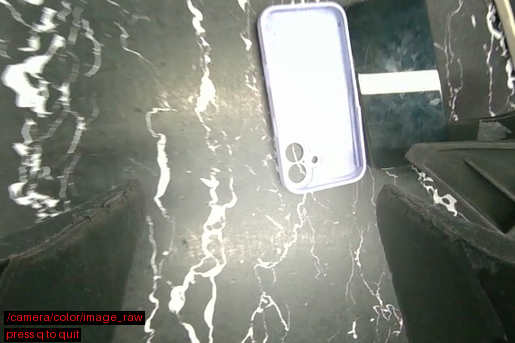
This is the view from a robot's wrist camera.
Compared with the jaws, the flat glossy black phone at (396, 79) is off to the right.
